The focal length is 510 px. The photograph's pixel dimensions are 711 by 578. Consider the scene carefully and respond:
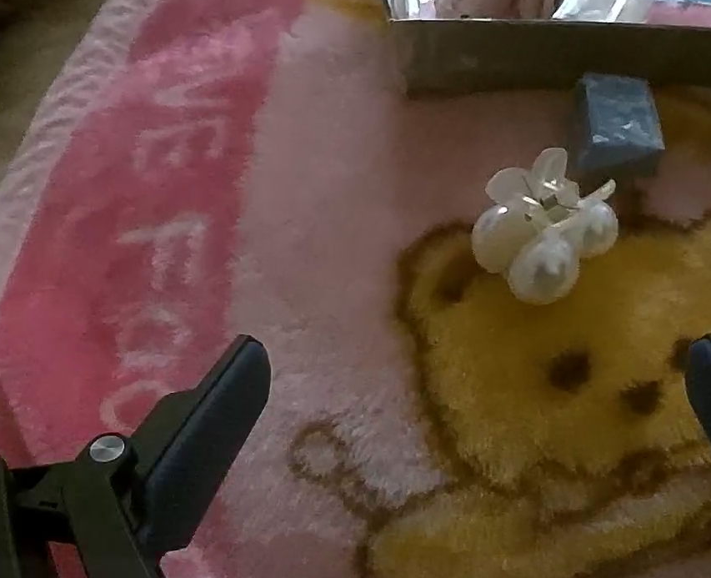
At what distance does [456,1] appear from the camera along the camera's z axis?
220 millimetres

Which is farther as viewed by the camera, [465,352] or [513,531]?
[465,352]

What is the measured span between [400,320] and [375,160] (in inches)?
2.68

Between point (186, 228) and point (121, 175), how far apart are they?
0.176 ft

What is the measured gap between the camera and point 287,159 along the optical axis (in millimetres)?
206

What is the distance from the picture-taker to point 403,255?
176mm

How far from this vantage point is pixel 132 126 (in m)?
0.235

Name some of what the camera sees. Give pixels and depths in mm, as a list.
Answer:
- shallow box (641,59): 179 mm
- blue block (617,124): 159 mm
- pearl hair clip (548,225): 144 mm

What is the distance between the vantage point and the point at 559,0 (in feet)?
0.659

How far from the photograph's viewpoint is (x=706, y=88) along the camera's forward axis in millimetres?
188

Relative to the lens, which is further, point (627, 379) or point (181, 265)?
point (181, 265)

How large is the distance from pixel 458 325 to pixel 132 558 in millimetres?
124

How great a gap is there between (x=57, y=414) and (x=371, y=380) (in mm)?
119

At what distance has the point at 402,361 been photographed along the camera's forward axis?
160mm

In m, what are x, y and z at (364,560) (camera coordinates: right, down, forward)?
(-0.002, 0.082, 0.140)

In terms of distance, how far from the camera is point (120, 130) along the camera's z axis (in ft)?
0.772

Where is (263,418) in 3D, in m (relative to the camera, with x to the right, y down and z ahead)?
(-0.031, 0.042, 0.163)

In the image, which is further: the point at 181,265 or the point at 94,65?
the point at 94,65
